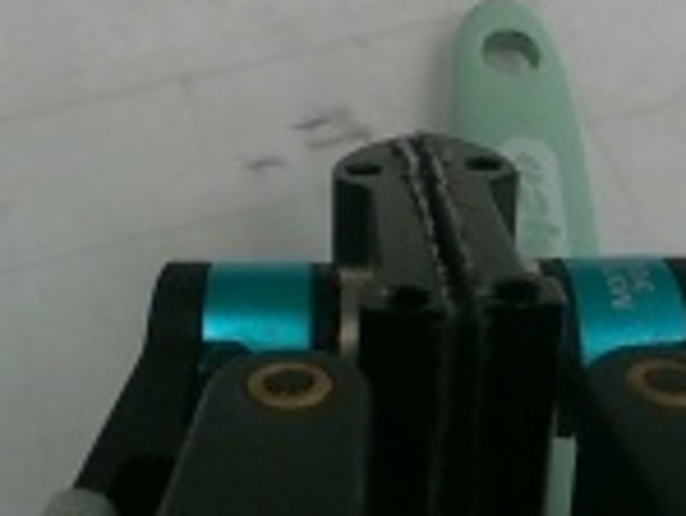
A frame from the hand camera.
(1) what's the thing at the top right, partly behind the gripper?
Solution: it looks like a pale green handle with a hole near its rounded end.
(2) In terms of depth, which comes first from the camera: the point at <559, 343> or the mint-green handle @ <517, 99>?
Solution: the point at <559, 343>
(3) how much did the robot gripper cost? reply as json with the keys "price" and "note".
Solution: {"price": null, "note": "can't tell the price from the photo"}
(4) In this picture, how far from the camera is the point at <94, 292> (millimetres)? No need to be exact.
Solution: about 110 mm
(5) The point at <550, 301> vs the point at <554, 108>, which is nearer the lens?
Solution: the point at <550, 301>
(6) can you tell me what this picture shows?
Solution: a close view of a black robot gripper with shiny blue parts, its jaws closed, over a pale surface with a light green handle lying behind it.
